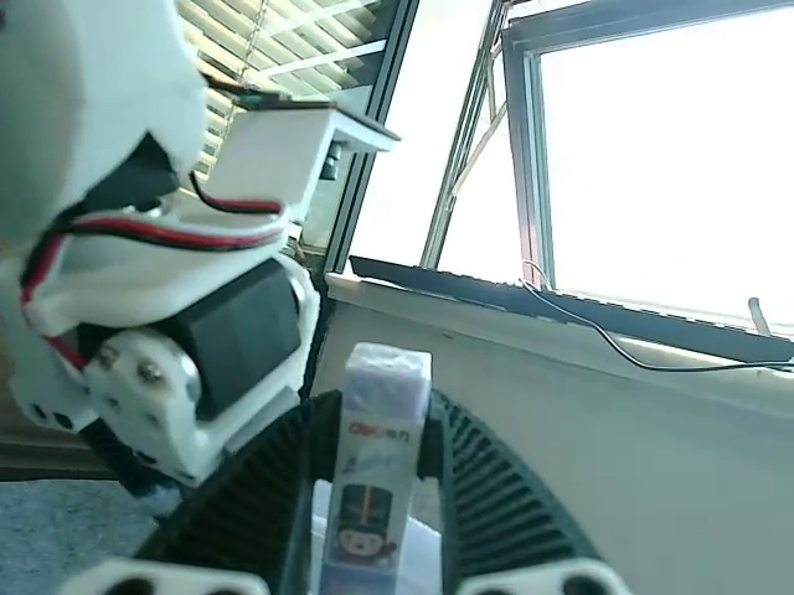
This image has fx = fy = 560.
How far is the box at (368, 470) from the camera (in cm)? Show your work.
Actual size ≈ 1.7 cm
Opposite edges: (335, 467), (415, 476)
Apparent size = √((415 - 335)² + (476 - 467)²) = 81 px
Distance = focal length × actual size / apparent size = 560 × 1.7 / 81 = 11.8 cm
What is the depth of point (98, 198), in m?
0.109
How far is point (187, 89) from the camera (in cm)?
10.8
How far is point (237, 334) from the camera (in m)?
0.118
